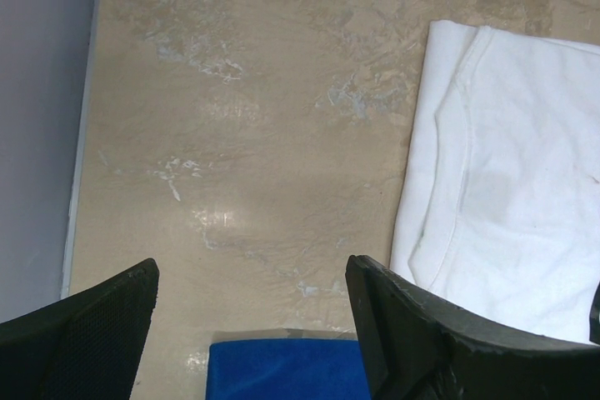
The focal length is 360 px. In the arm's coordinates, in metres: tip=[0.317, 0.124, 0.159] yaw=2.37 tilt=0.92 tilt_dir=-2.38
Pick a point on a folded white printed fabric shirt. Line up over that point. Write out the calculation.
Folded white printed fabric shirt: pixel (519, 192)
Spot straight below the gripper: (258, 246)
Error right in the image ≈ 0.215 m
Error up in the image ≈ 0.044 m
Image right, in the arm's axes = (cos(yaw), sin(yaw)) = (cos(2.37), sin(2.37)) = (-0.717, 0.697)
Image up, in the arm's axes = (-sin(yaw), cos(yaw)) = (-0.697, -0.717)
Move = error right * image right + error up * image up = 0.215 * (-0.717, 0.697) + 0.044 * (-0.697, -0.717) = (-0.185, 0.118) m
Goal = tip + move = (0.317, 0.124) + (-0.185, 0.118) = (0.132, 0.242) m
Distance to move = sqrt((-0.185)^2 + 0.118^2) = 0.219 m
Lined up before moving (within 0.02 m)? 0.219 >= 0.02, so no
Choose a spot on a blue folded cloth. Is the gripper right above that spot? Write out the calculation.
Blue folded cloth: pixel (285, 370)
Spot straight below the gripper: (258, 246)
Error right in the image ≈ 0.021 m
Error up in the image ≈ -0.098 m
Image right, in the arm's axes = (cos(yaw), sin(yaw)) = (cos(2.37), sin(2.37)) = (-0.717, 0.697)
Image up, in the arm's axes = (-sin(yaw), cos(yaw)) = (-0.697, -0.717)
Move = error right * image right + error up * image up = 0.021 * (-0.717, 0.697) + (-0.098) * (-0.697, -0.717) = (0.053, 0.085) m
Goal = tip + move = (0.317, 0.124) + (0.053, 0.085) = (0.370, 0.209) m
Distance to move = sqrt(0.053^2 + 0.085^2) = 0.100 m
Lined up (within 0.02 m)? 0.100 >= 0.02, so no
